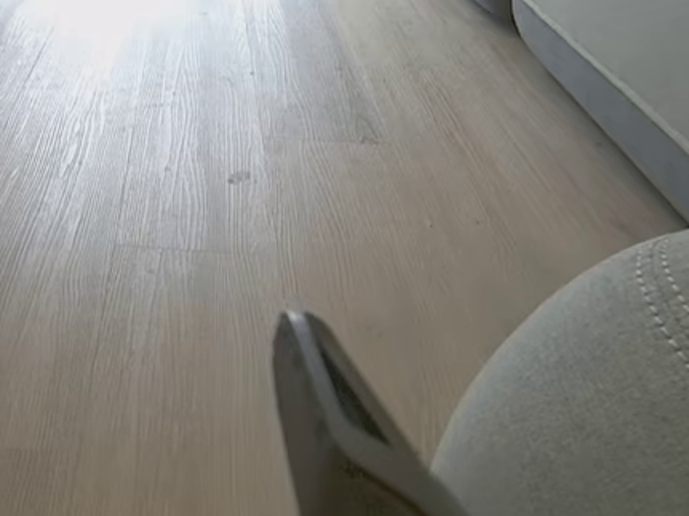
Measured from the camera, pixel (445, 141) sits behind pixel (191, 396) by 483 millimetres.
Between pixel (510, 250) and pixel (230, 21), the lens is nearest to pixel (510, 250).
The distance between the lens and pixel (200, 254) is 844 millimetres.
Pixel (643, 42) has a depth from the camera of 1065 millimetres.
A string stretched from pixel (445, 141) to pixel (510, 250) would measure 260 millimetres.
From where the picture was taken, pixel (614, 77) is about 1114 millimetres away.
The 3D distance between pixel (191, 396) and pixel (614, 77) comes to 723 millimetres.
